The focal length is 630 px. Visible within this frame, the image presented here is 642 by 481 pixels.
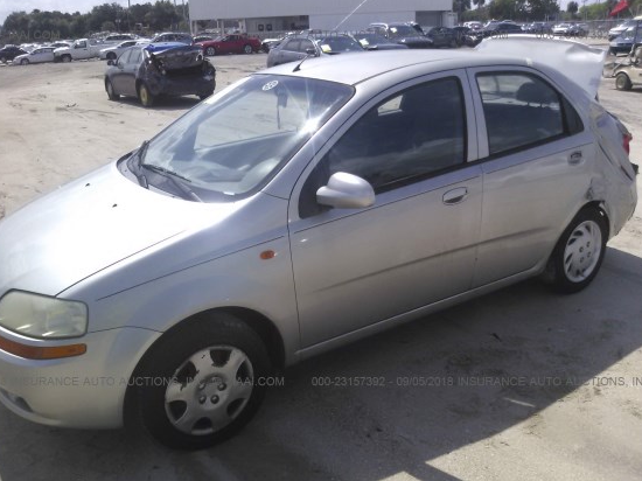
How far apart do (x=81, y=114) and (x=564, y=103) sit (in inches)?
480

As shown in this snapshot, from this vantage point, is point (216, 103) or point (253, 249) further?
point (216, 103)

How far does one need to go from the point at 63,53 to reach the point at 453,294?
1908 inches

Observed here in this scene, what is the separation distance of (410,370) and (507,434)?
72 centimetres

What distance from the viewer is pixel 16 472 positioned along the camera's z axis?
285cm

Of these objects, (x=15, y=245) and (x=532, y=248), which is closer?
(x=15, y=245)

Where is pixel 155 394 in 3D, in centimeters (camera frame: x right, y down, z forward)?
(-73, 68, 274)

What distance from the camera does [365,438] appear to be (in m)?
3.07

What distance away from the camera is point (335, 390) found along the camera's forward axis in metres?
3.48

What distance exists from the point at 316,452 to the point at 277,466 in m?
0.21

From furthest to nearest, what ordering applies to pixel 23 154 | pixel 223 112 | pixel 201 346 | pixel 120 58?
pixel 120 58 > pixel 23 154 > pixel 223 112 > pixel 201 346

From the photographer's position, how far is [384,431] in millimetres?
3119

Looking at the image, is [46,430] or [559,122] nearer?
[46,430]

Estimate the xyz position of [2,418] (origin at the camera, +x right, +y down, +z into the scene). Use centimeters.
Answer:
(-168, 94, 325)

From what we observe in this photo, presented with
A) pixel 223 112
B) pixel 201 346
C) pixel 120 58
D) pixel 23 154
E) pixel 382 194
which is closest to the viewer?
pixel 201 346

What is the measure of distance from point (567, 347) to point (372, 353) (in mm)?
1203

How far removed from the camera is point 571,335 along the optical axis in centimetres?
404

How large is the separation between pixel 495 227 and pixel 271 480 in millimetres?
1998

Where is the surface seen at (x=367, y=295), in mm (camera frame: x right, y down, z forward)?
(245, 295, 3339)

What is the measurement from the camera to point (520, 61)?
4130 millimetres

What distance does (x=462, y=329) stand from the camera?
13.6 ft

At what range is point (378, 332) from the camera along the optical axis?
3523mm

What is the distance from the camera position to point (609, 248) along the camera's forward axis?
18.0ft
